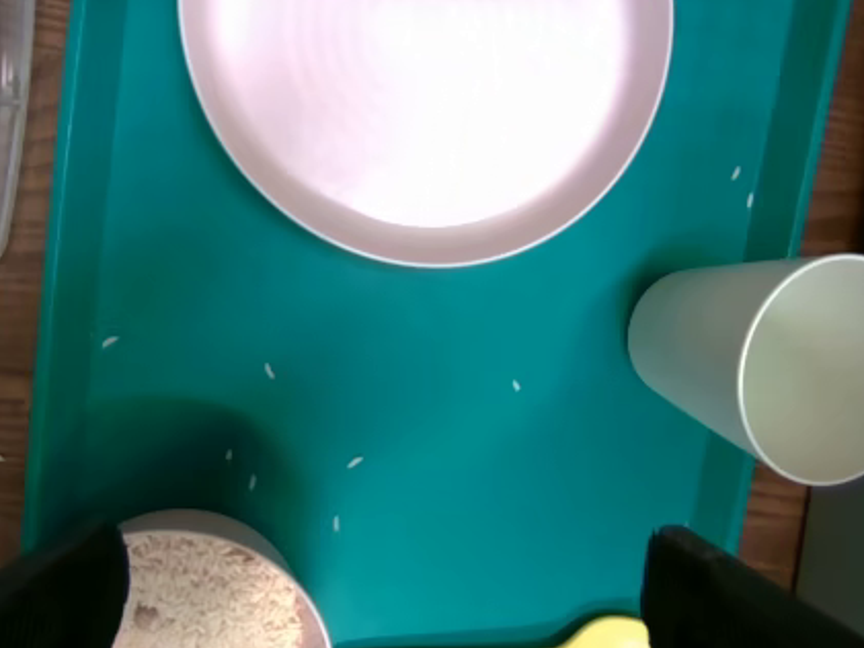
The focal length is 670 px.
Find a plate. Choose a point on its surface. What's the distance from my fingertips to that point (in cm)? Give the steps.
Where the fingertips would meet: at (380, 551), depth ≈ 9.5 cm
Plate: at (429, 76), depth ≈ 26.3 cm
Forward = object depth - fingertip depth = 26.3 - 9.5 = 16.8 cm
Right of the fingertips ≈ 1.8 cm
Down from the fingertips ≈ -12.8 cm
Straight-line distance = √(forward² + right² + down²) = √(16.8² + 1.8² + (-12.8)²) = 21.2 cm
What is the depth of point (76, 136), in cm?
23.8
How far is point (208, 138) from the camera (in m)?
0.255
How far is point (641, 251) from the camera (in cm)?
29.1
